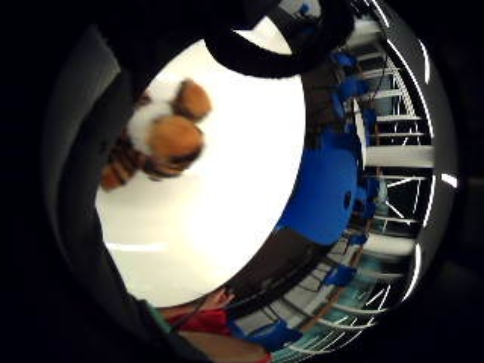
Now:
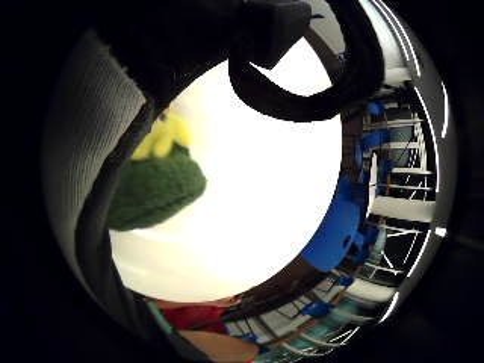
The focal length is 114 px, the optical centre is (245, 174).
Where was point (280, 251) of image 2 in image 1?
[222, 233]
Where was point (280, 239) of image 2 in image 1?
[205, 211]
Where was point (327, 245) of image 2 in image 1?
[324, 208]
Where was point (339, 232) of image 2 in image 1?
[337, 190]
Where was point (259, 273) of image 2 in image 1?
[200, 270]
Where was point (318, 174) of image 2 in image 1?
[253, 89]
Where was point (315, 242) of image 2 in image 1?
[307, 207]
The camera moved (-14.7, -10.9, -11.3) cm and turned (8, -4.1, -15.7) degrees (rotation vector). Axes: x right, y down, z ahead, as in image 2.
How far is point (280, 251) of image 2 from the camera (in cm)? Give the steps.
In image 1: (222, 233)
Lens distortion: too large to triangulate
Depth by eye ≈ 26.7 cm
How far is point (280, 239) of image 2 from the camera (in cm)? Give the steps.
In image 1: (205, 211)
Lens distortion: too large to triangulate
Depth by eye ≈ 25.8 cm
